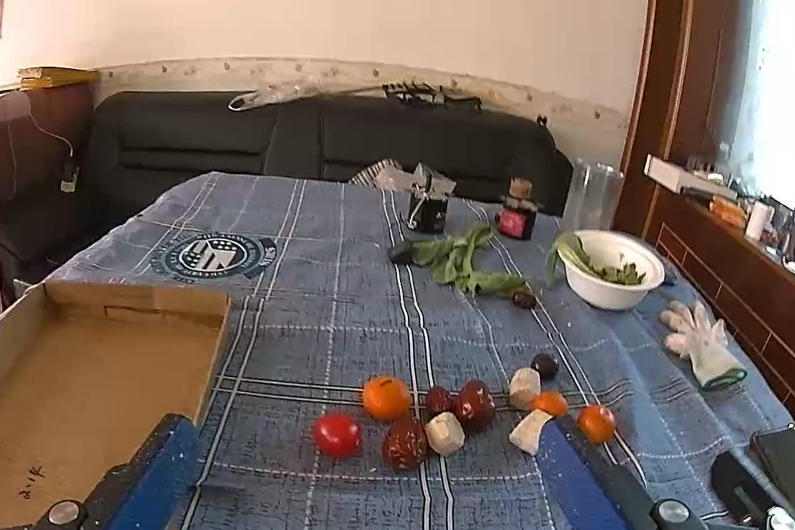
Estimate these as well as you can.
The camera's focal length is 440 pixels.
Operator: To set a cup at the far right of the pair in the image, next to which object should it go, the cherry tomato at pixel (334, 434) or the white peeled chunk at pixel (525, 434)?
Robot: The white peeled chunk.
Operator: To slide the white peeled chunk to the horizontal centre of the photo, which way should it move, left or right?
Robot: Left.
